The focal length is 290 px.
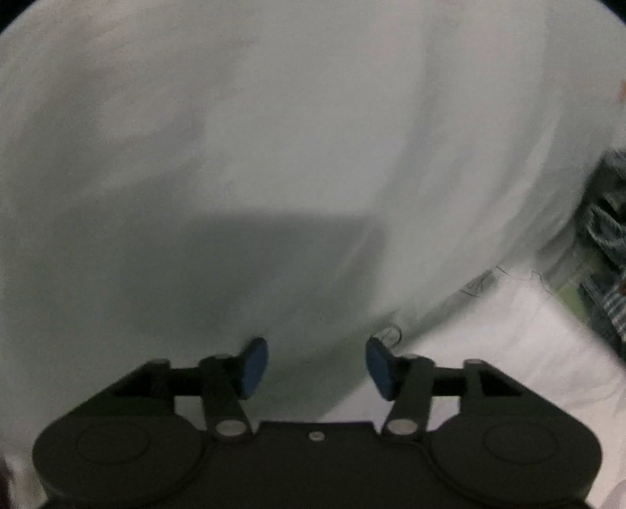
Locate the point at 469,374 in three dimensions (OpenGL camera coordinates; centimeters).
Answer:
(4.6, -3.2, -7.6)

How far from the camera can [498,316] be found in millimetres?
240

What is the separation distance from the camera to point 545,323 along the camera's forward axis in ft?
0.698

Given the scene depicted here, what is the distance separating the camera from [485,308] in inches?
9.73

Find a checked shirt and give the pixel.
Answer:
(610, 250)

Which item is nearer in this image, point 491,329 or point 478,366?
point 478,366

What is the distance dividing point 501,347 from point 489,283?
0.063 m

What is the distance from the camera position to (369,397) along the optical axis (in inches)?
8.71

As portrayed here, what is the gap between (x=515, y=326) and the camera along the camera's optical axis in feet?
0.740

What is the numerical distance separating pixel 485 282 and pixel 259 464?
262 mm

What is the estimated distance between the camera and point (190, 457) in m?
0.043

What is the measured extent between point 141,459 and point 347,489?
0.039 meters

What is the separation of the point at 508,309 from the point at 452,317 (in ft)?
0.209

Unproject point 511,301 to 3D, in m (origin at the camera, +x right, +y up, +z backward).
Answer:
(0.193, -0.030, -0.245)

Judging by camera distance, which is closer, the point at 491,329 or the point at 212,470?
the point at 212,470

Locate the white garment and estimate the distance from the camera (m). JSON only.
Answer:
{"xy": [508, 352], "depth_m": 0.211}

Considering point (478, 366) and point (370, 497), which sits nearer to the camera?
point (370, 497)

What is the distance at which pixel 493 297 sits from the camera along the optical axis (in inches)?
9.80

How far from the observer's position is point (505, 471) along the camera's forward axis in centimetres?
3.5
